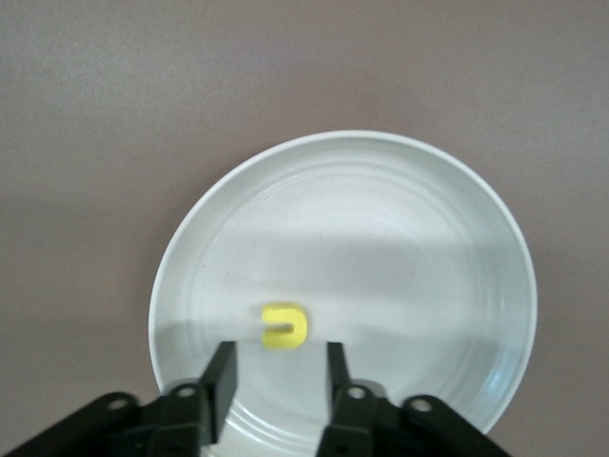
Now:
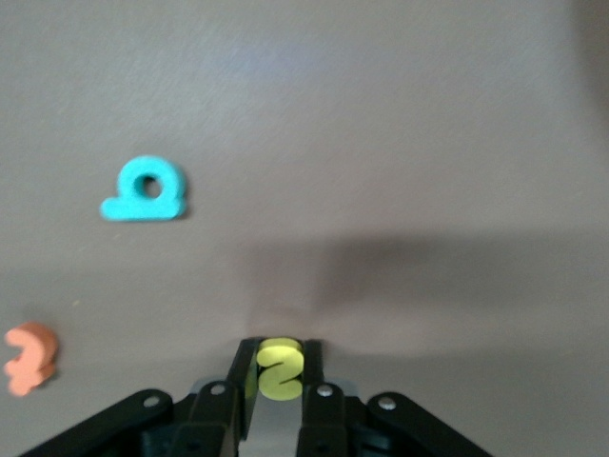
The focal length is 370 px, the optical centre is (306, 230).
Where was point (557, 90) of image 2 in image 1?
[122, 369]
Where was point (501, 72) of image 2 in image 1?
[84, 352]
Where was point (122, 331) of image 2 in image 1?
out of view
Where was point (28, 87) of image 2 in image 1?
out of view
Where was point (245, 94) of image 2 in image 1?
out of view
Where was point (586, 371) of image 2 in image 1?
out of view
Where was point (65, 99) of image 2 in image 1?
out of view
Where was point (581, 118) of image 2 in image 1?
[138, 388]
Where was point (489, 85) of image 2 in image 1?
[75, 358]
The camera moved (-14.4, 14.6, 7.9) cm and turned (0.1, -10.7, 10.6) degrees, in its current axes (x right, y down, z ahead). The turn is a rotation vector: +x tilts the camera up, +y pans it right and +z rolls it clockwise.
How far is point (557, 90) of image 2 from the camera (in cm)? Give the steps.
Same point in image 1: (122, 369)
Lens distortion: small
Corrected for the turn = (122, 369) rotated by (-0.1, 10.7, -10.6) degrees = (227, 384)
Disparity in x = 227 - 557 = -330 px
Pixels from centre = 227 - 306 = -79 px
Depth = (focal length * move right - pixels from centre * move ahead) / disparity = (370 * (-14.4) - (-79) * 7.9) / (-330) = (-5328 - (-624.1)) / (-330) = -4703.9 / (-330) = 14.3 cm
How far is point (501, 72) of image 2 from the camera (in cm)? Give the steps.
Same point in image 1: (84, 352)
Lens distortion: small
Corrected for the turn = (84, 352) rotated by (-0.1, 10.7, -10.6) degrees = (192, 372)
Disparity in x = 192 - 501 = -309 px
Pixels from centre = 192 - 306 = -114 px
Depth = (focal length * move right - pixels from centre * move ahead) / disparity = (370 * (-14.4) - (-114) * 7.9) / (-309) = (-5328 - (-900.6)) / (-309) = -4427.4 / (-309) = 14.3 cm
